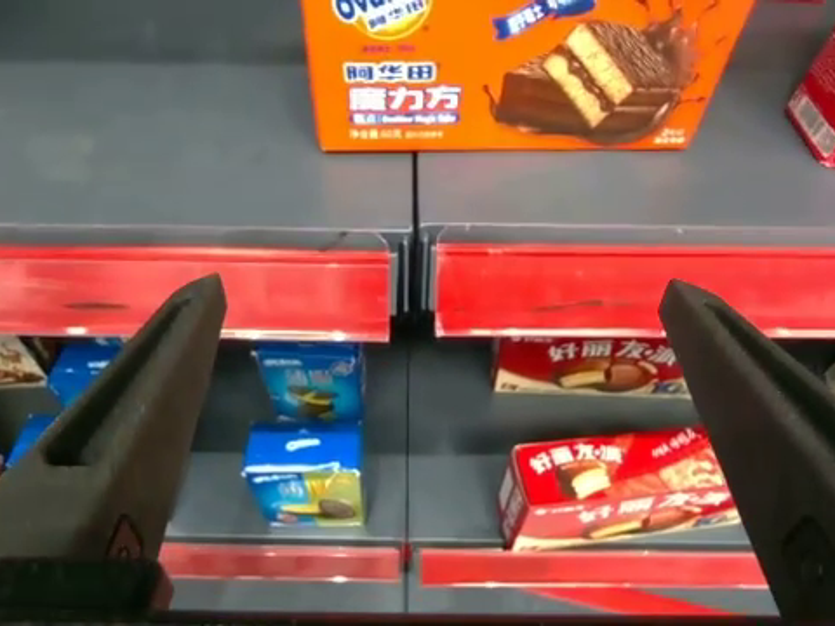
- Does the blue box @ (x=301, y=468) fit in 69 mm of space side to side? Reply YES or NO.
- NO
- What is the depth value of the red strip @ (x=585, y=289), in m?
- approx. 0.242 m
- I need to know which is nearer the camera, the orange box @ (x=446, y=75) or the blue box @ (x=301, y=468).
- the orange box
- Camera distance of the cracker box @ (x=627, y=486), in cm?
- approx. 48.2 cm
